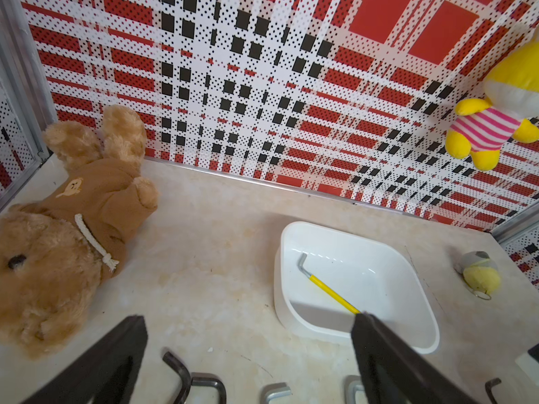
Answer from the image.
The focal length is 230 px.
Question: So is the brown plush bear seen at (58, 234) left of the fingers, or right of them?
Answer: left

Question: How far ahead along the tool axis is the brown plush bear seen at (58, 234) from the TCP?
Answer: ~5.4 in

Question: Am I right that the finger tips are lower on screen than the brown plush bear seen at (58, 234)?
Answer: yes

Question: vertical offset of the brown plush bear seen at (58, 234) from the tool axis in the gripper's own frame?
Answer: down 2.2 in

